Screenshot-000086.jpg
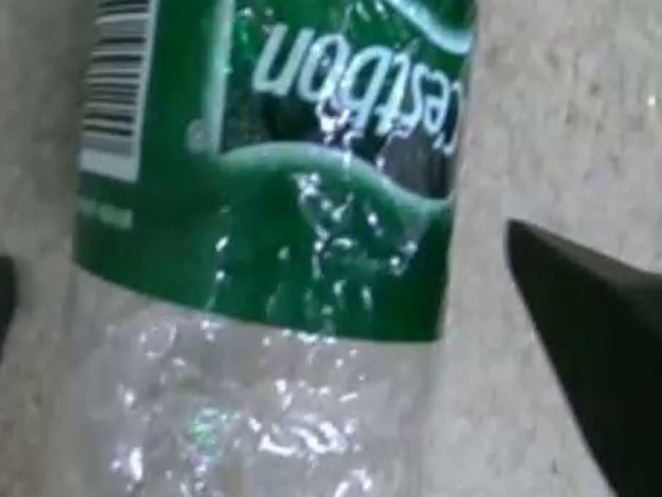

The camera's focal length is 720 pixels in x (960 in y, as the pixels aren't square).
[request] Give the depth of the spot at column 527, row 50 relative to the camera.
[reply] The spot at column 527, row 50 lies at roughly 7.5 in from the camera.
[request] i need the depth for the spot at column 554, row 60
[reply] The camera is separated from the spot at column 554, row 60 by 7.7 in.
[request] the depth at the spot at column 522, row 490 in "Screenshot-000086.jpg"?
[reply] The camera is separated from the spot at column 522, row 490 in "Screenshot-000086.jpg" by 8.1 in.
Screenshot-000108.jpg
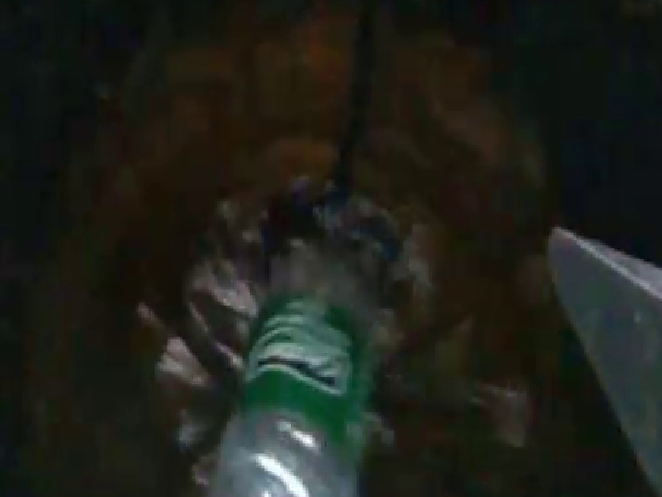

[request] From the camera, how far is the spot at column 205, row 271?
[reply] In this image, the depth of the spot at column 205, row 271 is roughly 13.1 in.
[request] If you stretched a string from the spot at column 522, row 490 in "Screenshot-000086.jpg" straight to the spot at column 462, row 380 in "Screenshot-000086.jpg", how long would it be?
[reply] Between the spot at column 522, row 490 in "Screenshot-000086.jpg" and the spot at column 462, row 380 in "Screenshot-000086.jpg", the distance is 1.4 in.
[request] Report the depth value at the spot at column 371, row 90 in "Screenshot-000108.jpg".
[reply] Relative to the camera, the spot at column 371, row 90 in "Screenshot-000108.jpg" sits at a depth of 12.2 in.
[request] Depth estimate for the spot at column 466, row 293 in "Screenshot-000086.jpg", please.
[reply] The camera sees the spot at column 466, row 293 in "Screenshot-000086.jpg" at a depth of 7.3 in.
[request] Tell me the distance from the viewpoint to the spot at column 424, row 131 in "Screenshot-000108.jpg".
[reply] The range from the camera to the spot at column 424, row 131 in "Screenshot-000108.jpg" is 12.3 in.
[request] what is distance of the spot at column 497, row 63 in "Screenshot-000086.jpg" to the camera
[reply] The range from the camera to the spot at column 497, row 63 in "Screenshot-000086.jpg" is 7.2 in.
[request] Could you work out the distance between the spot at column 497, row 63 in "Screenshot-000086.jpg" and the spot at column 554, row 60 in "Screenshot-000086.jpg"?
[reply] The spot at column 554, row 60 in "Screenshot-000086.jpg" lies at a distance from the spot at column 497, row 63 in "Screenshot-000086.jpg" of about 0.9 in.
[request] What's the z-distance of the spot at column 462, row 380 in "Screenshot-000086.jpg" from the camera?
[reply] Looking through the camera, the spot at column 462, row 380 in "Screenshot-000086.jpg" is about 7.4 in away.
